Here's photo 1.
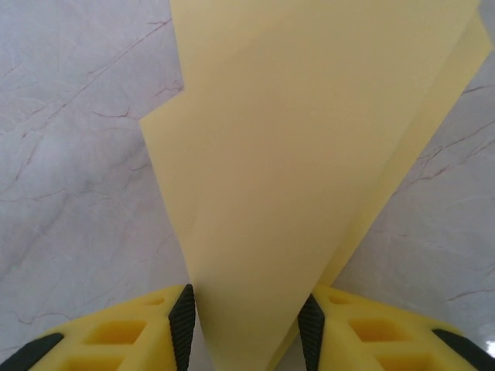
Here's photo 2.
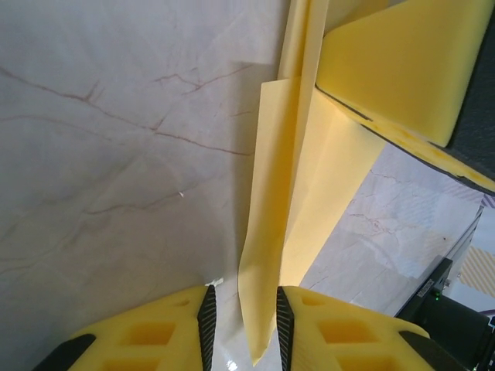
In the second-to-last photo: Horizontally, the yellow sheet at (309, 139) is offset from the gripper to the right.
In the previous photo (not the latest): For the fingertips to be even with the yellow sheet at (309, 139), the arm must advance 2.1 cm.
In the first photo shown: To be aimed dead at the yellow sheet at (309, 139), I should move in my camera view up.
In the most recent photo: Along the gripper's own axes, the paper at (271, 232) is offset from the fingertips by 0.9 cm to the right, 1.4 cm up and 1.6 cm forward.
